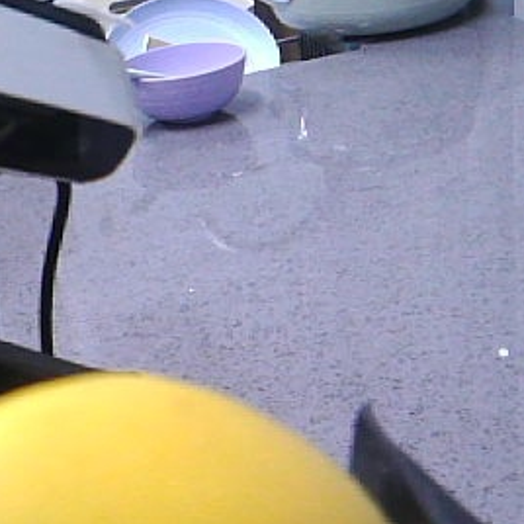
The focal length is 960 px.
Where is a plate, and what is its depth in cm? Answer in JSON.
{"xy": [176, 18], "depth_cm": 120.2}
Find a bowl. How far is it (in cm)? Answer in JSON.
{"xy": [198, 77], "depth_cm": 90.5}
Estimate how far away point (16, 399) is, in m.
0.081
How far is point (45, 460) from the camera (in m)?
0.073
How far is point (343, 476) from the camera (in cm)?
8.6
